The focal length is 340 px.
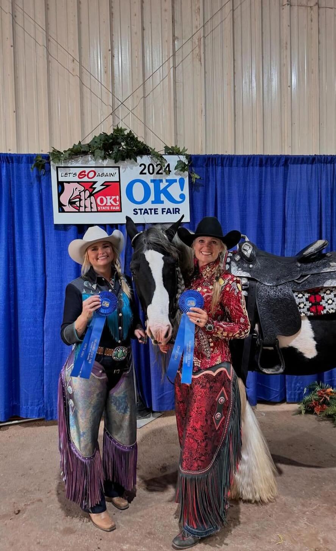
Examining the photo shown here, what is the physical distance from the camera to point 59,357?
2.96 meters

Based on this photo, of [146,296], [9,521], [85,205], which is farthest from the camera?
[85,205]

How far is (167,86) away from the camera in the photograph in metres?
3.13

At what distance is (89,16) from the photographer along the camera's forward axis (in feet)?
9.85

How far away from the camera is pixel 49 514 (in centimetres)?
184

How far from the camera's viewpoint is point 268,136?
10.9 ft

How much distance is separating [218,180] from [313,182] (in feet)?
2.95

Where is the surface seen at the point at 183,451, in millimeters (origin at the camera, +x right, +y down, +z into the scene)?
(69, 767, 1503)

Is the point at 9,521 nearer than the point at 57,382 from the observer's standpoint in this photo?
Yes

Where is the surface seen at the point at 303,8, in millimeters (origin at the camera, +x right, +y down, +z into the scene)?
(1300, -2555, 3297)

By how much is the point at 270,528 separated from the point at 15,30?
3981mm

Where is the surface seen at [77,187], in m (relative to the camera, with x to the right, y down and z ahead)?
(-0.76, -0.74, 2.90)

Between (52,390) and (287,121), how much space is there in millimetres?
3271

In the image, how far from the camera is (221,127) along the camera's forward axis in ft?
10.6

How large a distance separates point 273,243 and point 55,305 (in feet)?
6.68

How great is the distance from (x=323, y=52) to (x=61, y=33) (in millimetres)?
2474

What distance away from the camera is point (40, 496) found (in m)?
2.01

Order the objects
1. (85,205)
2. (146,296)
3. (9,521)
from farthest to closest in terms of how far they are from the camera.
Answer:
(85,205)
(9,521)
(146,296)

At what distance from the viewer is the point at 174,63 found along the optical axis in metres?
3.13

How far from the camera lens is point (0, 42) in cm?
293

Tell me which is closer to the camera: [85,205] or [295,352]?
[295,352]

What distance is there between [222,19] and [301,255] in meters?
2.59

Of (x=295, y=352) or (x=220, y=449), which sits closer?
(x=220, y=449)
